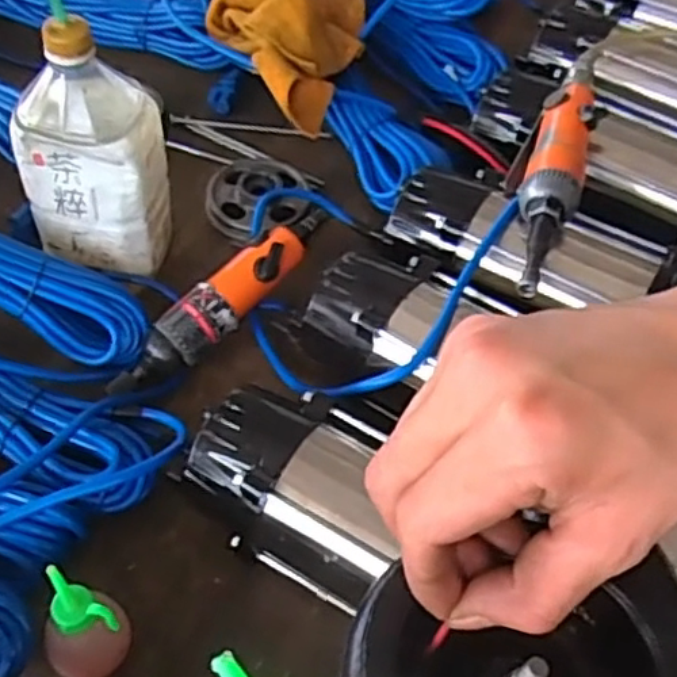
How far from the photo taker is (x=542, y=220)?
0.565 m

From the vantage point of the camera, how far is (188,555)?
0.523 m

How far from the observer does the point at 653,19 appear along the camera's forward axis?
0.841 meters

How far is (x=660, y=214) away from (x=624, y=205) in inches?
1.12

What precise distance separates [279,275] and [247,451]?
180 millimetres

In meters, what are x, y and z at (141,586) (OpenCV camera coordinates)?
(-0.124, 0.157, 0.502)

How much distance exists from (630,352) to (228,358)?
1.394ft

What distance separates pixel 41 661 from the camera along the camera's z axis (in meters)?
0.474

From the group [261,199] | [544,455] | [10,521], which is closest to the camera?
[544,455]

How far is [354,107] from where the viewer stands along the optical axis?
2.471ft

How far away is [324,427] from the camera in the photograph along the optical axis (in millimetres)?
503

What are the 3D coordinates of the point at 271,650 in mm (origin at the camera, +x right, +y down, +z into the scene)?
(-41, 190, 486)

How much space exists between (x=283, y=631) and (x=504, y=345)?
331 mm

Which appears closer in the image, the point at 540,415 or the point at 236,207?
the point at 540,415

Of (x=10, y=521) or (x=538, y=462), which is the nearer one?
(x=538, y=462)

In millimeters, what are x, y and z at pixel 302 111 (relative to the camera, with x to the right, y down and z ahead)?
(-31, -192, 712)

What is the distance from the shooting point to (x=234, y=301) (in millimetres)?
611

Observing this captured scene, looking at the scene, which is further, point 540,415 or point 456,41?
point 456,41

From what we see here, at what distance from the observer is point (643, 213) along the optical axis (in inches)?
27.35

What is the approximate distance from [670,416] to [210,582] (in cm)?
36.5

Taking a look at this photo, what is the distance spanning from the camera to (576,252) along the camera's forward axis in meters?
0.610

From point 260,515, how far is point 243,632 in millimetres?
75

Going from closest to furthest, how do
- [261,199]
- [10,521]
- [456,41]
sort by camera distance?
[10,521], [261,199], [456,41]
